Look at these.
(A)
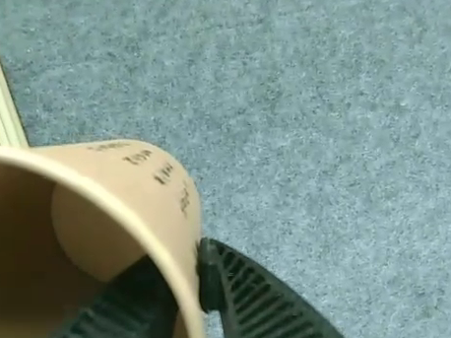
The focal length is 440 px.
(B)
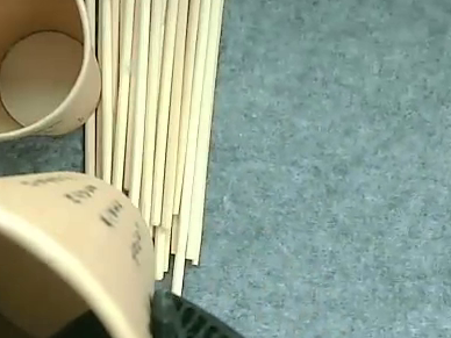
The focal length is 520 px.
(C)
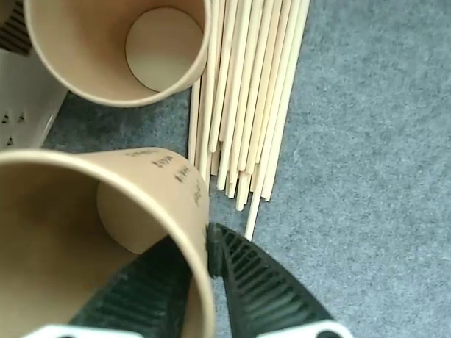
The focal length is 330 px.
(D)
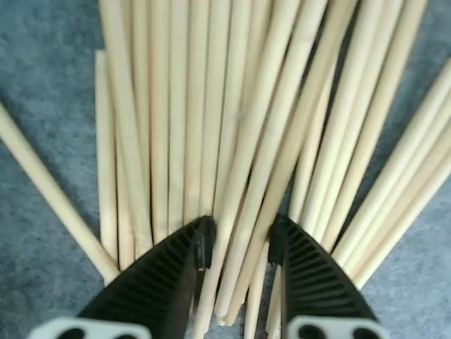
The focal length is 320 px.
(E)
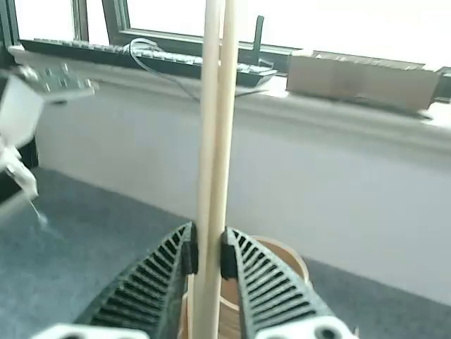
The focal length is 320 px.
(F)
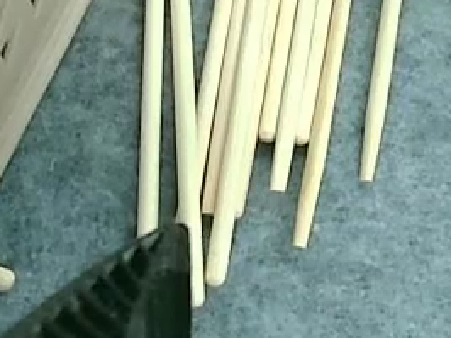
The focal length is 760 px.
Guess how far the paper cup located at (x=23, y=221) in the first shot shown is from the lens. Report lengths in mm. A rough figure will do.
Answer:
160
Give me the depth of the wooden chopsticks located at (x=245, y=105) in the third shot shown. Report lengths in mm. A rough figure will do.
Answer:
218
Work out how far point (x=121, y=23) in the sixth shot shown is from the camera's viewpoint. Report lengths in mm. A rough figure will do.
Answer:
222
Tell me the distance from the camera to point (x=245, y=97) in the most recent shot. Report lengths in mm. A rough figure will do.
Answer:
215
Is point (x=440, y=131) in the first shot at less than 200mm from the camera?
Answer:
no
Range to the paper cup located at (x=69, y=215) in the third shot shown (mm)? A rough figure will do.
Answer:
151
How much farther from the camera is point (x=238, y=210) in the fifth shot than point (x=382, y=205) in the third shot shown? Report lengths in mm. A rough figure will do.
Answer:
340
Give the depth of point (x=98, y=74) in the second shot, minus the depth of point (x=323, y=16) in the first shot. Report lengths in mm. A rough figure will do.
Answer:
-51
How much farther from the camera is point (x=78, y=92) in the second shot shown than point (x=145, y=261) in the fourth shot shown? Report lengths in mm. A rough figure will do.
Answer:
96
